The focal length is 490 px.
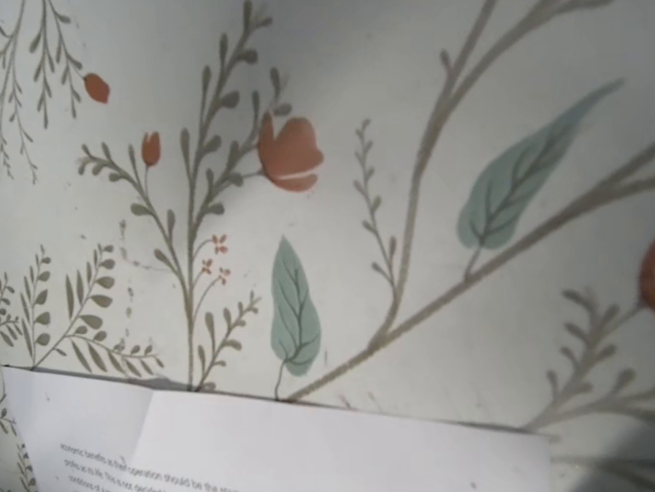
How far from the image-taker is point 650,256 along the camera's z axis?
0.08 m

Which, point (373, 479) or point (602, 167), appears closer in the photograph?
point (602, 167)

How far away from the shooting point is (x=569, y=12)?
0.08 meters

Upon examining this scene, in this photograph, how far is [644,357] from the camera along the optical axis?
80mm

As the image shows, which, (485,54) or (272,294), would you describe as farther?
(272,294)

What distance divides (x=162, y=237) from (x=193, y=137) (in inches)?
1.13

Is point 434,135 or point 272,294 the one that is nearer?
point 434,135

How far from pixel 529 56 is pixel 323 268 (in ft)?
0.18

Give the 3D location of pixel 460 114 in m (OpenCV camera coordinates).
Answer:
(0.023, -0.021, 0.087)

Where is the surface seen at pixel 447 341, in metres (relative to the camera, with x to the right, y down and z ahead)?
(0.023, 0.018, 0.097)

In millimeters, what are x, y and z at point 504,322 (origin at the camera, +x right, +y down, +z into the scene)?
(32, 13, 91)

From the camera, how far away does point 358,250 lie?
4.04 inches

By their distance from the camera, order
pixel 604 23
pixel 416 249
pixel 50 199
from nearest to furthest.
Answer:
pixel 604 23 < pixel 416 249 < pixel 50 199

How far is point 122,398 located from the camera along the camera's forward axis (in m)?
0.16

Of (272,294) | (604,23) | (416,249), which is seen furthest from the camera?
(272,294)

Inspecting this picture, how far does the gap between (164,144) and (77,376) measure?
0.317 ft

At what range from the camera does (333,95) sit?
98mm

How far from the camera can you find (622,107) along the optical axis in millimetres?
75

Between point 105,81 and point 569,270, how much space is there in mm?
117

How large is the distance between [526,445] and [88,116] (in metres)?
0.13

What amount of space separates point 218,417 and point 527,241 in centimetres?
9.6

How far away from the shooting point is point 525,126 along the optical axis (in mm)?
82

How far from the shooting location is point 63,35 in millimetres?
134
